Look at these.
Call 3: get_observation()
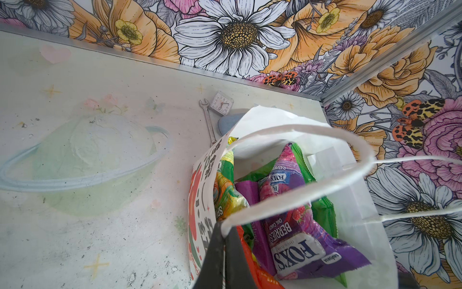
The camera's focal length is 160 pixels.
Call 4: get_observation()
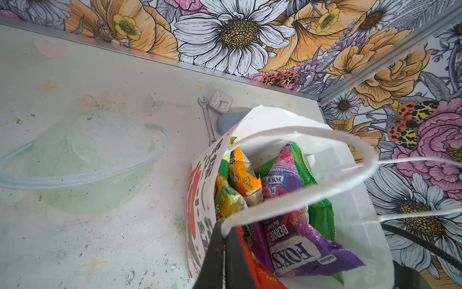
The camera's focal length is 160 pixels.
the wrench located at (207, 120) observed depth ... 45.4 cm
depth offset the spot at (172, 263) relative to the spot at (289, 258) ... 10.0 cm
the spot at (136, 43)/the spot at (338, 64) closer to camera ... the spot at (136, 43)
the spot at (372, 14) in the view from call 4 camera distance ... 46.4 cm
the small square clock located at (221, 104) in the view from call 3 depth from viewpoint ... 47.4 cm
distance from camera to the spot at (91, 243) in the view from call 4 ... 26.9 cm
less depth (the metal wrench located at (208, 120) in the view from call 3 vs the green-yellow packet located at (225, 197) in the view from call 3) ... the green-yellow packet
